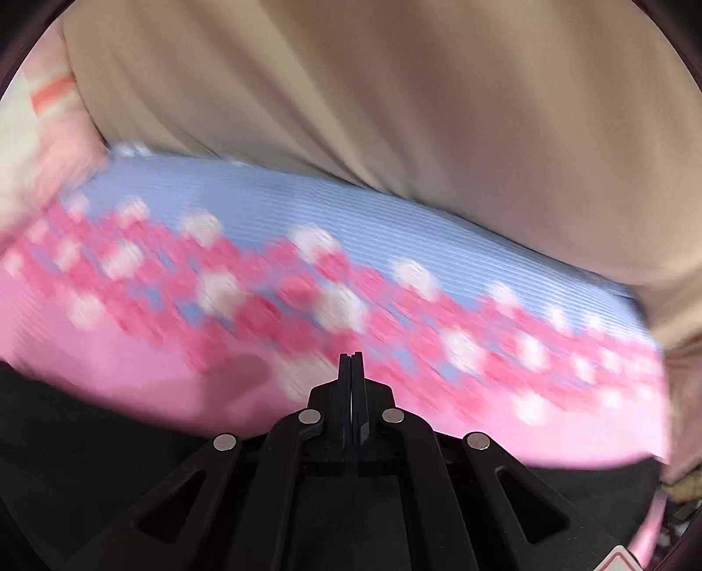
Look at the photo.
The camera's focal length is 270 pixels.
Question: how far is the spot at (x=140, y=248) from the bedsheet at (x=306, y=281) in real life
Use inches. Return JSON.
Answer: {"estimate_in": 6.0}

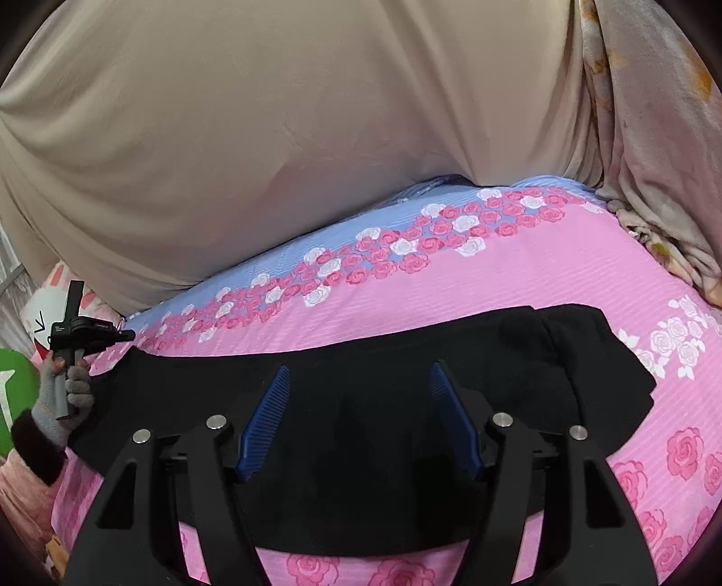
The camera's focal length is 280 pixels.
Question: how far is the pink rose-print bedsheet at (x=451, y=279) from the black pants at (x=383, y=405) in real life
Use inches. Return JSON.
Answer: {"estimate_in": 6.2}

